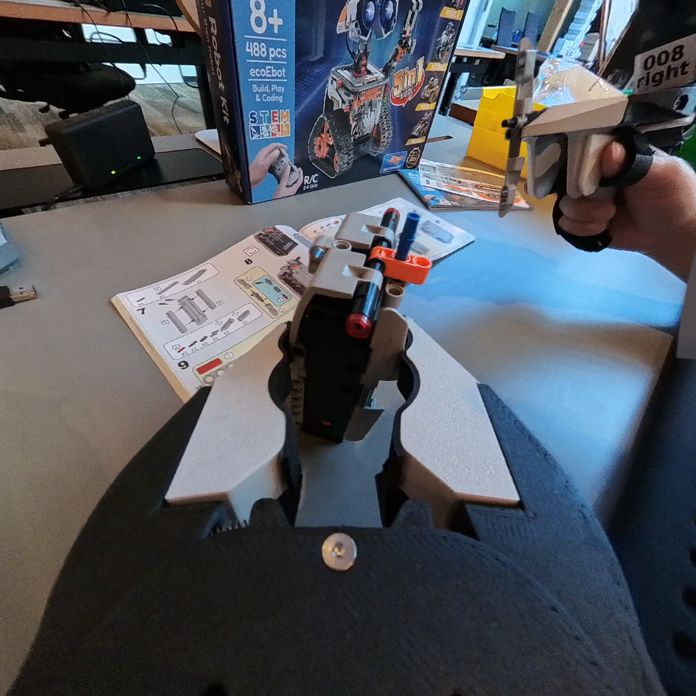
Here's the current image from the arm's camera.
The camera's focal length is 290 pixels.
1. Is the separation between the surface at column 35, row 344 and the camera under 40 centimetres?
yes
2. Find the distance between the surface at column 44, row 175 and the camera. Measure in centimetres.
approximately 33 centimetres
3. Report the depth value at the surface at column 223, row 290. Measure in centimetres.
approximately 24 centimetres
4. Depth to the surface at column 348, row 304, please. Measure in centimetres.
approximately 10 centimetres
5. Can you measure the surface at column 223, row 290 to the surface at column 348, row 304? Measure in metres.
approximately 0.18 metres
